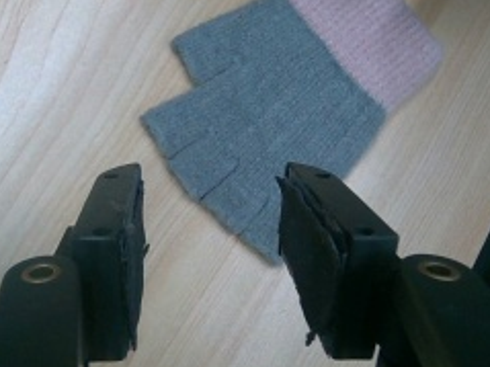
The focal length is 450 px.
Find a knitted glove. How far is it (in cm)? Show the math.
Location: (314, 60)
Edges: (210, 23), (363, 149)
Size in pixels = √((363 - 210)² + (149 - 23)²) = 198 px
True size ≈ 10.3 cm
Depth = focal length × true size / size in pixels = 450 × 10.3 / 198 = 23.4 cm
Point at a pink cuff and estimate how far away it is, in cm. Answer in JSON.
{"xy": [349, 5], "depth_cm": 24.5}
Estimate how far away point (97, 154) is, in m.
0.211
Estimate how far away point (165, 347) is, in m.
0.200
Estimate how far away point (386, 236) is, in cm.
7.7
